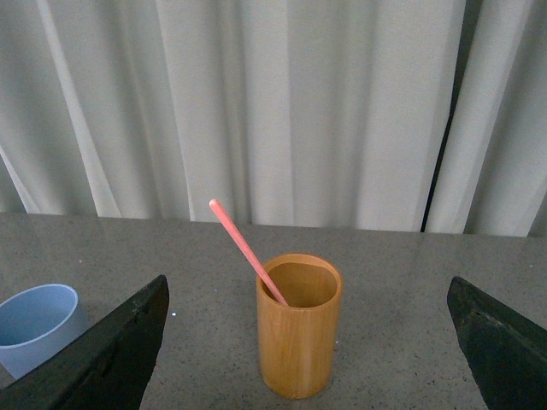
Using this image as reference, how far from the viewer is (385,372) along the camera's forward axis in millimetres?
378

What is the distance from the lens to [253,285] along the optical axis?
1.662 ft

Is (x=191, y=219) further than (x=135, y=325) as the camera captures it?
Yes

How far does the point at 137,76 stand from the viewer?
0.573m

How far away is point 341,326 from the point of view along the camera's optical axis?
1.428 ft

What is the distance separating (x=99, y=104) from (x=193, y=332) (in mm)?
396

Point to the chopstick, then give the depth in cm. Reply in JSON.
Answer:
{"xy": [245, 249], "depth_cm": 30.7}

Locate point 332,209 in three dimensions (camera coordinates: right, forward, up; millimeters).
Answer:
(113, 658, 0)

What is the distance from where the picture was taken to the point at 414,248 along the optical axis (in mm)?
579

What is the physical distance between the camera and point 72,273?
0.543 metres

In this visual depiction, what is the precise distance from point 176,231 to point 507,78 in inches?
23.16

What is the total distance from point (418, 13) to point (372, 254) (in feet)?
1.179

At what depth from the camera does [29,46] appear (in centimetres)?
55.0

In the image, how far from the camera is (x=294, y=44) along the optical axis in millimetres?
473

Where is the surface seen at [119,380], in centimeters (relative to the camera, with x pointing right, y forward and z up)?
(-3.4, 7.4, -3.8)

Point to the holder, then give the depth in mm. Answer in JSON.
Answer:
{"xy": [299, 342], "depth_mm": 309}

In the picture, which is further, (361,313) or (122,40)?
(122,40)

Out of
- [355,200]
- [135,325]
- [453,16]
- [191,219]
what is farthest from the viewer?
[191,219]

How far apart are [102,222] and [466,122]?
2.214 feet
